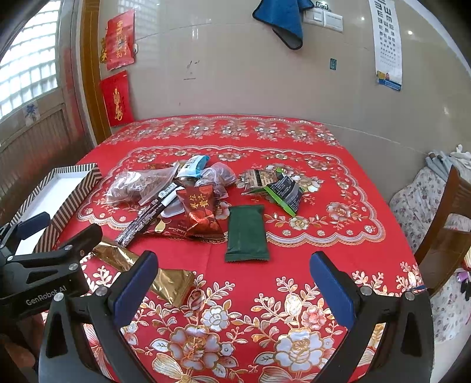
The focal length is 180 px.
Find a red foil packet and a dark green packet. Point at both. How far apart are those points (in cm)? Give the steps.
Red foil packet: pixel (198, 201), depth ≈ 24.0 cm
Dark green packet: pixel (246, 236), depth ≈ 22.4 cm
Offset across the image ≈ 7.6 cm
Depth offset = 24.0 - 22.4 = 1.6 cm
Distance = sqrt(offset across the image^2 + depth offset^2) = sqrt(7.6^2 + 1.6^2) = 7.8 cm
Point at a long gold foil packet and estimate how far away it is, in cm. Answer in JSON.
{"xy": [172, 285], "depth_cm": 15.9}
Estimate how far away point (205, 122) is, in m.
0.588
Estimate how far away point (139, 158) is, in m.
0.398
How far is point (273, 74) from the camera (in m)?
0.549
